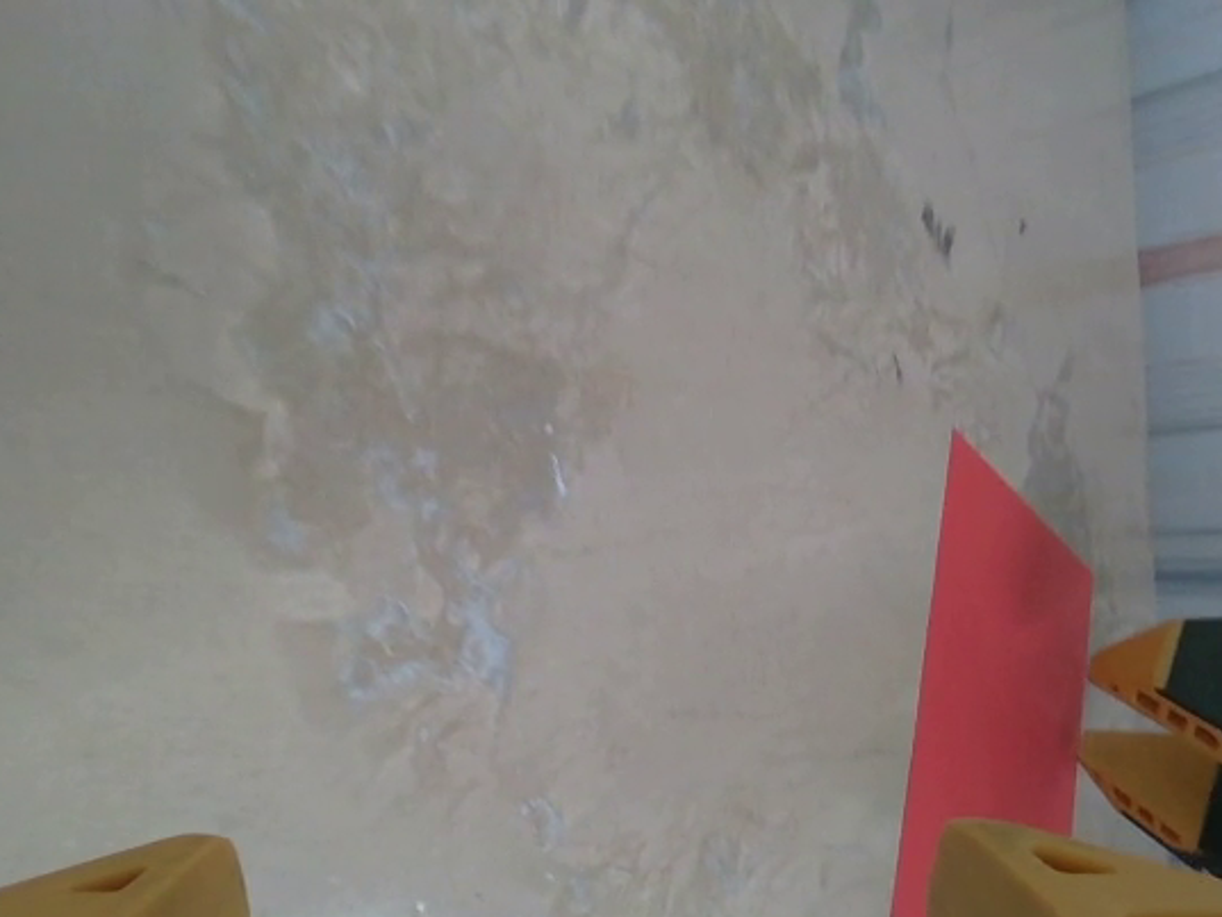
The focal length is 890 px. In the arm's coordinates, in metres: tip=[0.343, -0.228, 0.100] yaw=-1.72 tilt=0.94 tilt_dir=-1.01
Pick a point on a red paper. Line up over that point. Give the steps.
Red paper: pixel (1002, 688)
Going straight down, the gripper lands at: (232, 771)
Error right in the picture ≈ 0.354 m
Error up in the picture ≈ -0.001 m
Picture right, in the arm's axes = (cos(yaw), sin(yaw)) = (cos(-1.72), sin(-1.72)) = (-0.149, -0.989)
Picture up, in the arm's axes = (-sin(yaw), cos(yaw)) = (0.989, -0.149)
Move = error right × picture right + error up × picture up = 0.354 × (-0.149, -0.989) + (-0.001) × (0.989, -0.149) = (-0.054, -0.350) m
Goal = tip + move = (0.343, -0.228) + (-0.054, -0.350) = (0.289, -0.578) m
Distance to move = √((-0.054)² + (-0.350)²) = 0.354 m
Lined up before the move (within 0.02 m)? 0.354 ≥ 0.02, so no
